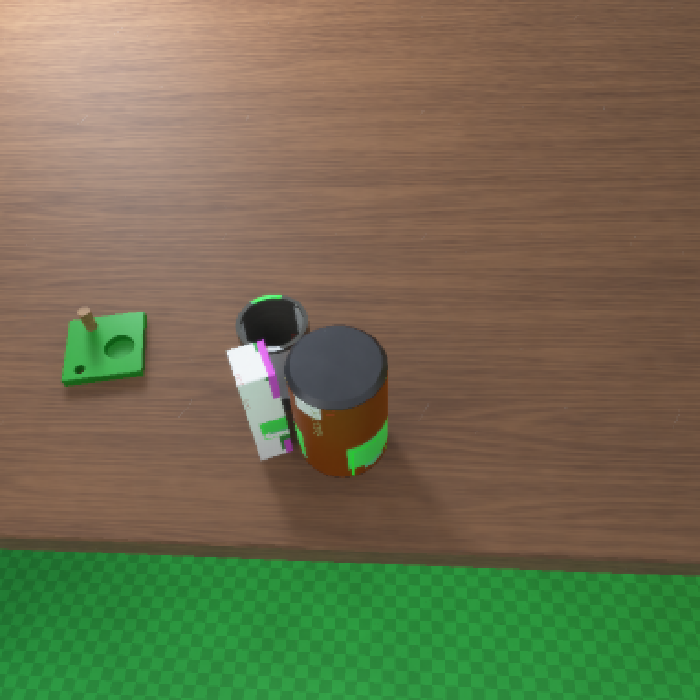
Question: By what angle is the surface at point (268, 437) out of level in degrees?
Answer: 90 degrees

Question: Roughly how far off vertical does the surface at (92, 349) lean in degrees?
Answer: 90 degrees

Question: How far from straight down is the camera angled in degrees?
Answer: 37 degrees

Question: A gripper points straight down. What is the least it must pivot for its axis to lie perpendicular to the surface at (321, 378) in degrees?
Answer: 0 degrees

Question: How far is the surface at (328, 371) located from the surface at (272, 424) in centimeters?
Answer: 8 cm

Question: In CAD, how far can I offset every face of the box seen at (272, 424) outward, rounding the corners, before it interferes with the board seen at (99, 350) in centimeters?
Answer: 12 cm

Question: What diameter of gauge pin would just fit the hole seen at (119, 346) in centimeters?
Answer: 3 cm

